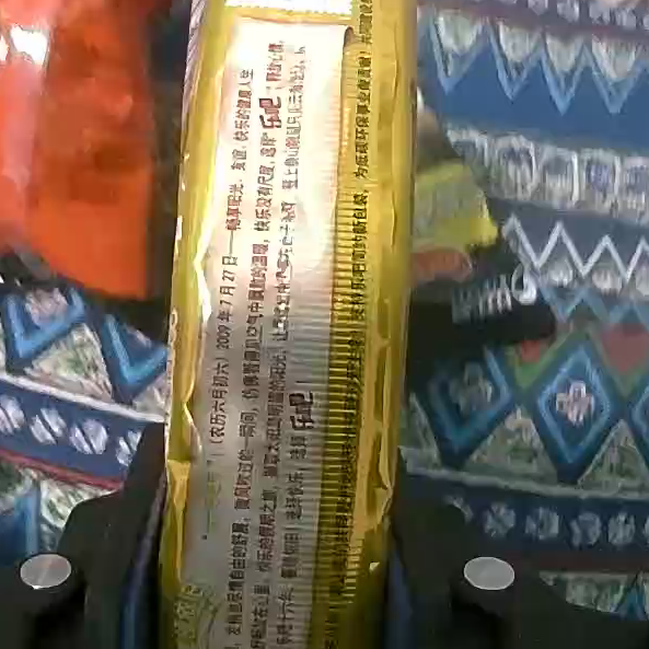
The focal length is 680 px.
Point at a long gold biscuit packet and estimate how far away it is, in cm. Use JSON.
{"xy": [294, 280], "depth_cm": 8.7}
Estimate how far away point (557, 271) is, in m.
0.219
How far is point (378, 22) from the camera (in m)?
0.092
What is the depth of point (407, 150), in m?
0.090
